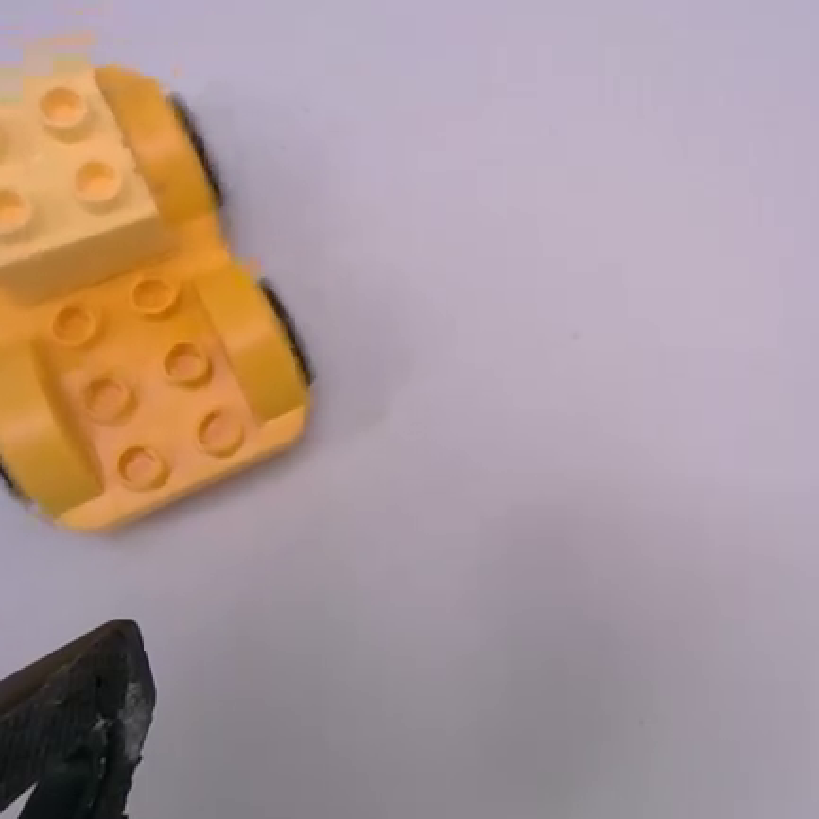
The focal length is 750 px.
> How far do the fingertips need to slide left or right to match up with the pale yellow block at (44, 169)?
Left: 0.088 metres
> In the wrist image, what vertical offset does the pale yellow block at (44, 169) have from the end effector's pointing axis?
Up: 0.049 metres
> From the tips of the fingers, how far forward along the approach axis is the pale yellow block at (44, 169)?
Around 0.071 metres
